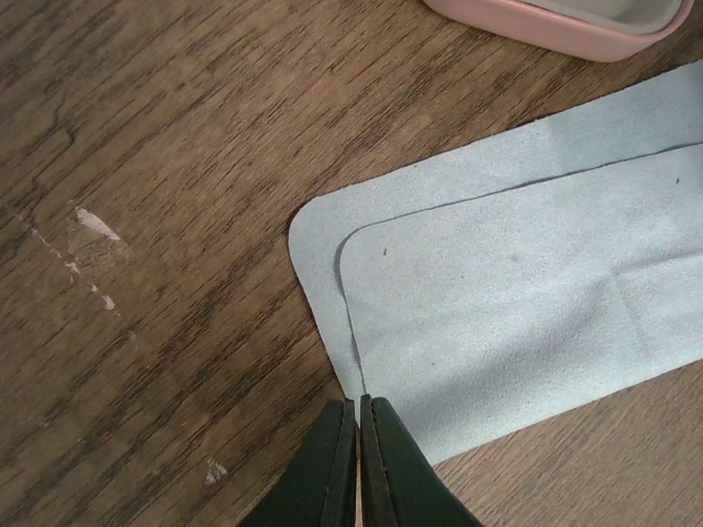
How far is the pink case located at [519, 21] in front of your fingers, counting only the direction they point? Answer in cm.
4.2
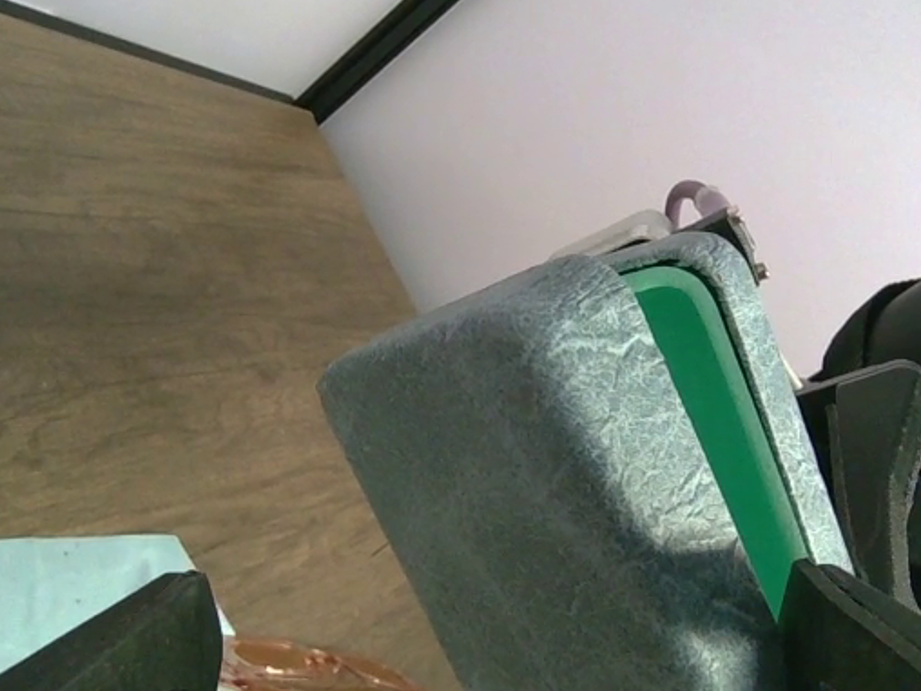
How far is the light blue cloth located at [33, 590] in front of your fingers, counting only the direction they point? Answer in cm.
17.6
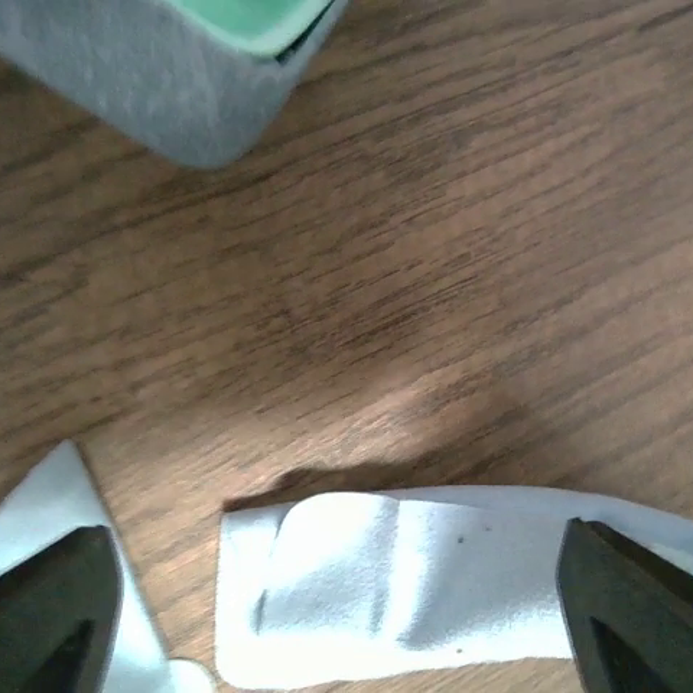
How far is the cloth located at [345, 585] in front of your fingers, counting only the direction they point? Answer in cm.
3.0
